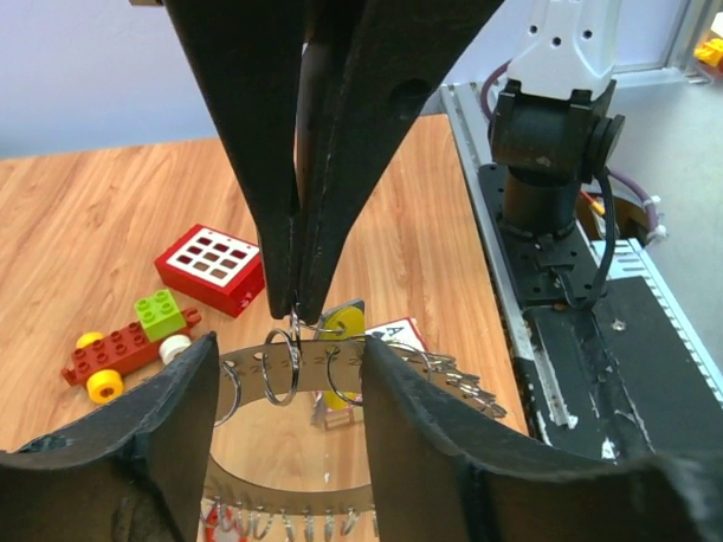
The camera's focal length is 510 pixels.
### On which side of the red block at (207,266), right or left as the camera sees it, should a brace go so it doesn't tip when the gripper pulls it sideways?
right

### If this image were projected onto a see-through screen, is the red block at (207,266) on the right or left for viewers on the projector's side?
left

